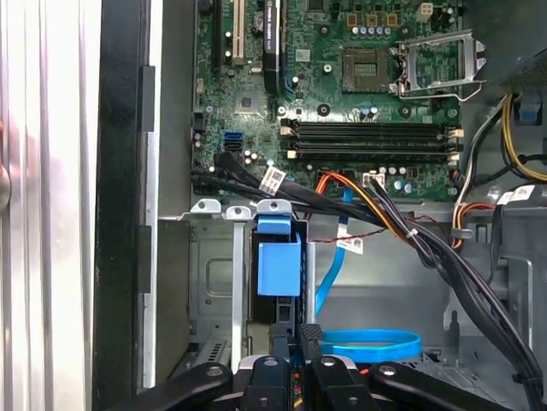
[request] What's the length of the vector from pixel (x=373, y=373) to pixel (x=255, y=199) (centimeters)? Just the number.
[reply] 16.8
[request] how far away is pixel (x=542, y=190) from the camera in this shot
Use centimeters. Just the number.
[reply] 22.3
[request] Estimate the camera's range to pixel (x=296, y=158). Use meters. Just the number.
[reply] 0.309
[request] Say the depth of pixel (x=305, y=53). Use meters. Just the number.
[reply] 0.316
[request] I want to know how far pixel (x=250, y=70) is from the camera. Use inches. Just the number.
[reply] 12.4
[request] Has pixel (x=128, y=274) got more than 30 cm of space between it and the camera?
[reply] no
